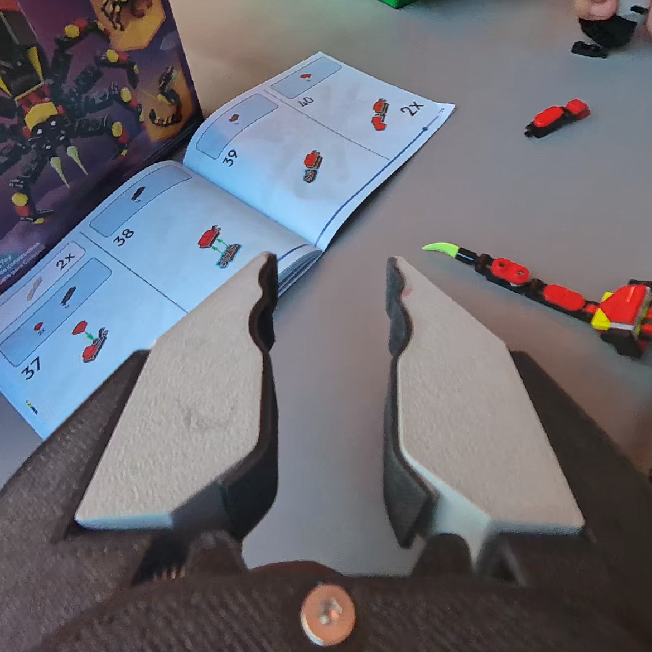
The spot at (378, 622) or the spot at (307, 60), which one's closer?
spot at (378, 622)
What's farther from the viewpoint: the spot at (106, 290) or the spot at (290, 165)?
spot at (290, 165)
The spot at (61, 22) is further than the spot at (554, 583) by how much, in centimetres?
11.1
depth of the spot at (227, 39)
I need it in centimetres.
31.1
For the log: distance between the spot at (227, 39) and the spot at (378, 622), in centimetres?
36.1
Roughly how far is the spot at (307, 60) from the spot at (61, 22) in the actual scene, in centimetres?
15.8
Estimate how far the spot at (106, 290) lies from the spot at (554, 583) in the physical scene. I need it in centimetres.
19.4
